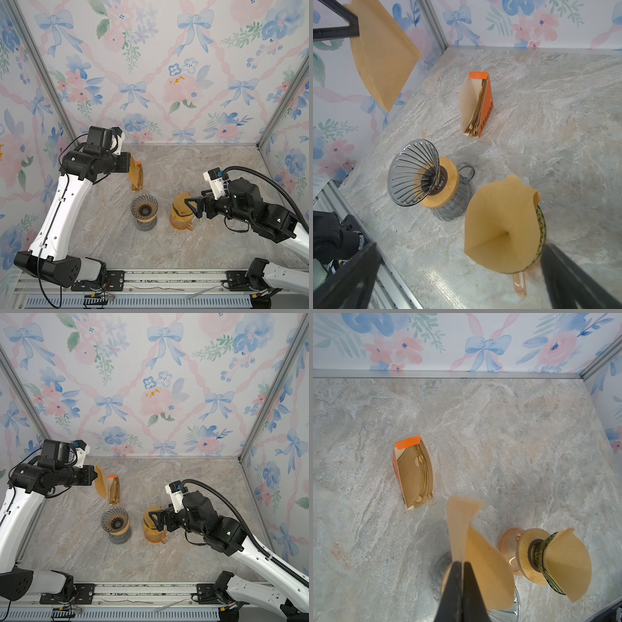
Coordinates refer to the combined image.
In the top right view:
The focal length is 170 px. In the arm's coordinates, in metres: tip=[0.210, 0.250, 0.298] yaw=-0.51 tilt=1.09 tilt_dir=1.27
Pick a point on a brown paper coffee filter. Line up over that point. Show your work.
Brown paper coffee filter: pixel (381, 53)
Going straight down, the gripper lands at: (499, 264)
Error right in the picture ≈ -0.101 m
Error up in the picture ≈ 0.224 m
Picture right, in the arm's axes = (cos(yaw), sin(yaw)) = (cos(-0.51), sin(-0.51)) = (0.873, -0.488)
Picture up, in the arm's axes = (-sin(yaw), cos(yaw)) = (0.488, 0.873)
Move = error right · picture right + error up · picture up = -0.101 · (0.873, -0.488) + 0.224 · (0.488, 0.873) = (0.021, 0.245) m
Goal = tip + move = (0.210, 0.250) + (0.021, 0.245) = (0.231, 0.495) m
Length of the move = √(0.021² + 0.245²) = 0.246 m
Lined up before the move (within 0.02 m)? 0.246 ≥ 0.02, so no
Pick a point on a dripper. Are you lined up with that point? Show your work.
Dripper: pixel (410, 172)
Going straight down, the gripper lands at: (499, 264)
Error right in the picture ≈ -0.158 m
Error up in the picture ≈ 0.150 m
Picture right, in the arm's axes = (cos(yaw), sin(yaw)) = (cos(-0.51), sin(-0.51)) = (0.873, -0.488)
Picture up, in the arm's axes = (-sin(yaw), cos(yaw)) = (0.488, 0.873)
Move = error right · picture right + error up · picture up = -0.158 · (0.873, -0.488) + 0.150 · (0.488, 0.873) = (-0.065, 0.208) m
Goal = tip + move = (0.210, 0.250) + (-0.065, 0.208) = (0.145, 0.458) m
Length of the move = √((-0.065)² + 0.208²) = 0.218 m
Lined up (within 0.02 m)? 0.218 ≥ 0.02, so no
